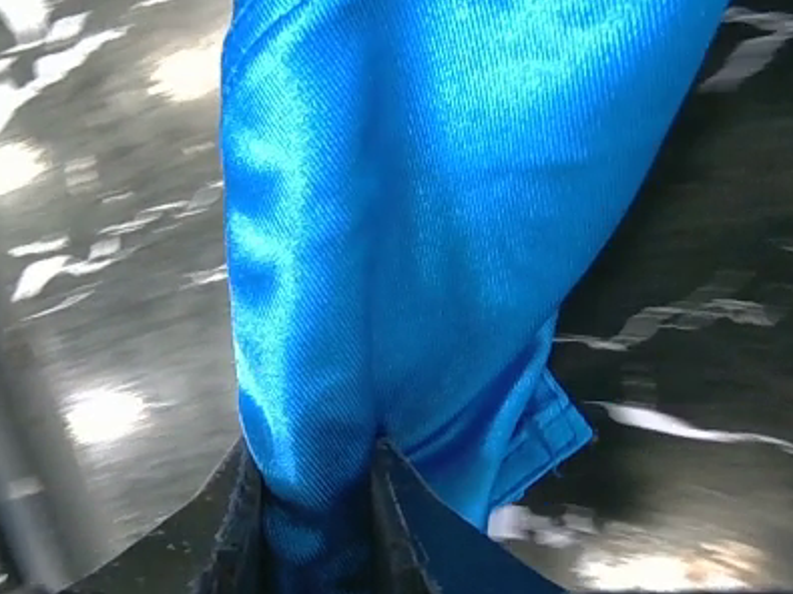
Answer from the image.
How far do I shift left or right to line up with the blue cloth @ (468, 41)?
right by 2.1 cm
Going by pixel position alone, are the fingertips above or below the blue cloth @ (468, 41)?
below
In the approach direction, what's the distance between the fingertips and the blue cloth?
2.1 cm
